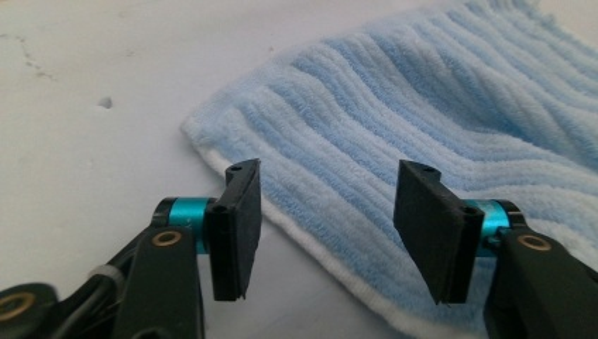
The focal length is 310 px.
1. Which is closest to the camera between the spot at [508, 156] and the spot at [121, 21]?
the spot at [508, 156]
2. Estimate how far from the lens the spot at [189, 41] is. Answer in inches. A rough figure will do.
6 inches
3. Would the spot at [401, 297] be more than 7 inches from the camera in this shot? Return a boolean.
false
4. Along the viewing direction, how far away is the spot at [388, 52]? Answer in inches. A rough figure will do.
6 inches
5. Using depth, how far is the spot at [126, 78] from the spot at [388, 52]? Answer in inches. A rough figure will do.
5 inches
6. The spot at [126, 78]: more than 10 inches from the lens or not? Return a boolean.
false
7. How far into the scene is the spot at [116, 43], counting from the camera? Answer in inches. A rough figure will do.
6 inches
